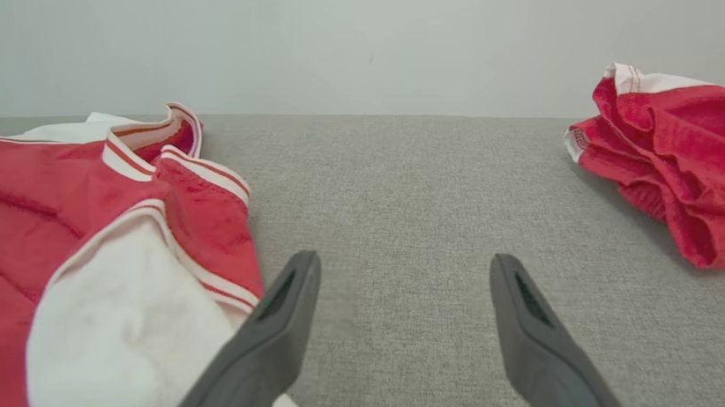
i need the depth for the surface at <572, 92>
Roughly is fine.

64 cm

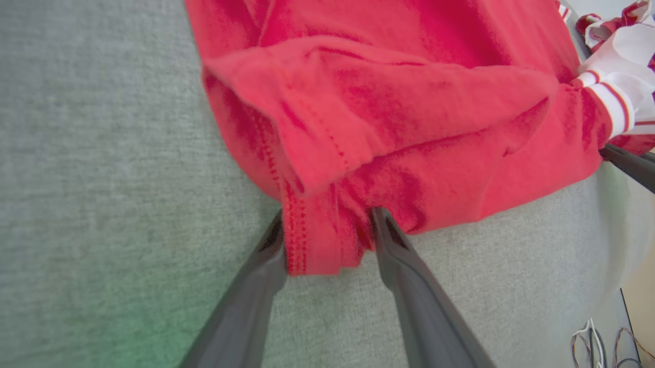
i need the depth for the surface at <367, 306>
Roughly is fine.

10 cm

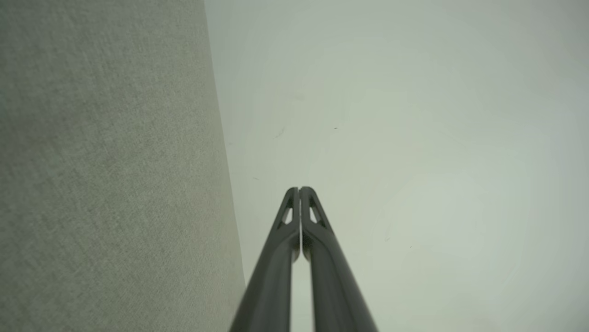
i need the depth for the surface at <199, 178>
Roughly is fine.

25 cm

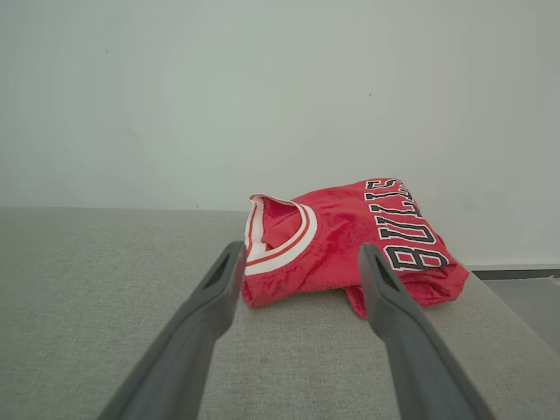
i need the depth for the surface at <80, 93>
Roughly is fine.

62 cm

